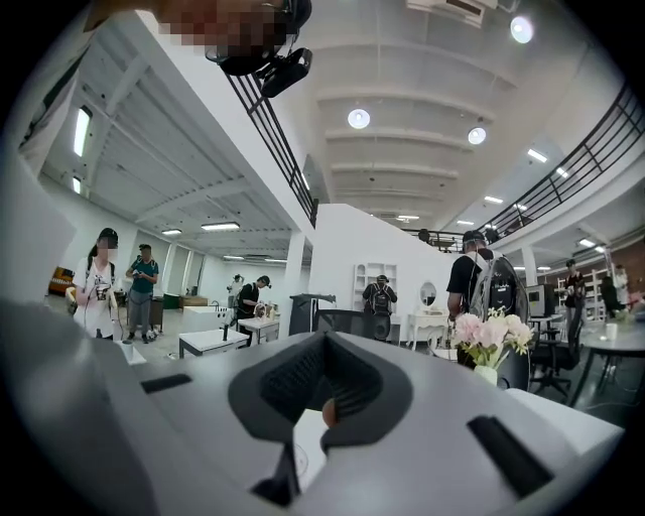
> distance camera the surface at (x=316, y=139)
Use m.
about 4.08 meters
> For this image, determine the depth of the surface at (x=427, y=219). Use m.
about 8.41 meters
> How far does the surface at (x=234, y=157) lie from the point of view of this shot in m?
about 1.38 meters
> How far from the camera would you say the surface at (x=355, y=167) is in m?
about 5.95 meters
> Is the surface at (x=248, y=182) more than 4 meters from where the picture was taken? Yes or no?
no
